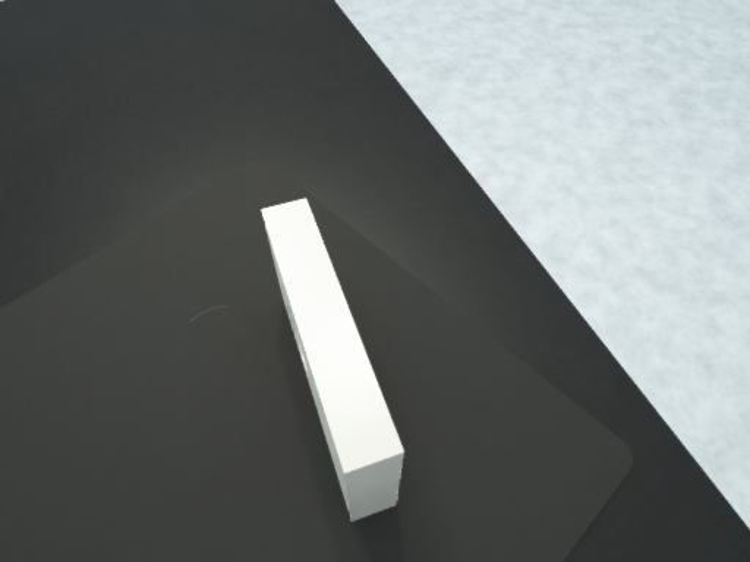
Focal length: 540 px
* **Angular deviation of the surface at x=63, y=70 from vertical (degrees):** 90
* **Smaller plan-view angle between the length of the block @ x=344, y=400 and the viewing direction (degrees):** 20
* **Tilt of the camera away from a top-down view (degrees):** 36
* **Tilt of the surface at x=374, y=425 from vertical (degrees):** 90
